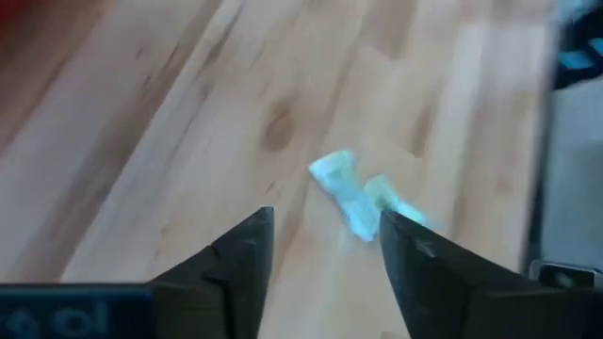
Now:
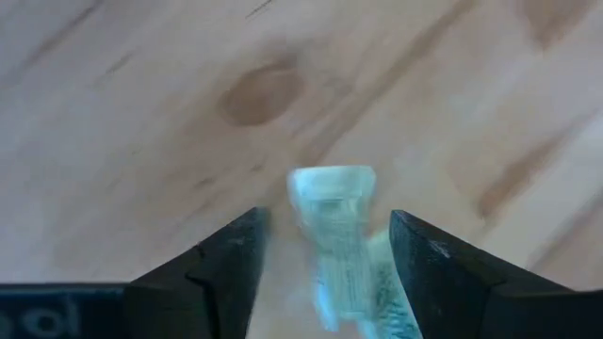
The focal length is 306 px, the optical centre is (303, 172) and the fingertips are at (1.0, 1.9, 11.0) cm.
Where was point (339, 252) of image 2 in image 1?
[355, 200]
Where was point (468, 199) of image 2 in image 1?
[405, 146]
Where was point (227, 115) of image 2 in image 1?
[266, 148]
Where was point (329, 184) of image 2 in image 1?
[330, 164]
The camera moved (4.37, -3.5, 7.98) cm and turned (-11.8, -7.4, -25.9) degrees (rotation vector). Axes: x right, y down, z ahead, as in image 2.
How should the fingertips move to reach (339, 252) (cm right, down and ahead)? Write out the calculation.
In image 1: (355, 200)
Lens distortion: small
With the camera's turn undone = (355, 200) rotated by (11.8, 7.4, 25.9) degrees = (391, 168)
Shift in y = 168 - 252 = -84 px
Pixels from centre = 168 - 172 = -4 px
Depth = (focal length * move down - pixels from centre * move ahead) / shift = (306 * (-3.5) - (-4) * 7.98) / (-84) = (-1071 - (-31.92)) / (-84) = -1039.08 / (-84) = 12.4 cm
Right of the camera = (x - centre x) * depth / focal length = (339 - 303) * 12.4 / 306 = 1.5 cm
Down from the camera = (y - centre y) * depth / focal length = (252 - 172) * 12.4 / 306 = 3.2 cm
From the fingertips = (right, down, depth) - fingertips = (1.5, 3.2, 12.4) - (1.0, 1.9, 11.0) = (0.5, 1.3, 1.4) cm
Would the fingertips close on that exact spot? maybe
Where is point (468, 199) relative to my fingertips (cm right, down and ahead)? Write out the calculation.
In image 1: (405, 146)
Lens distortion: small
With the camera's turn undone = (405, 146) rotated by (11.8, 7.4, 25.9) degrees = (469, 141)
Shift in y = 141 - 199 = -58 px
Pixels from centre = 141 - 172 = -31 px
Depth = (focal length * move down - pixels from centre * move ahead) / shift = (306 * (-3.5) - (-31) * 7.98) / (-58) = (-1071 - (-247.38)) / (-58) = -823.62 / (-58) = 14.2 cm
Right of the camera = (x - centre x) * depth / focal length = (468 - 303) * 14.2 / 306 = 7.7 cm
Down from the camera = (y - centre y) * depth / focal length = (199 - 172) * 14.2 / 306 = 1.3 cm
From the fingertips = (right, down, depth) - fingertips = (7.7, 1.3, 14.2) - (1.0, 1.9, 11.0) = (6.7, -0.6, 3.2) cm
Would the fingertips close on that exact spot? no
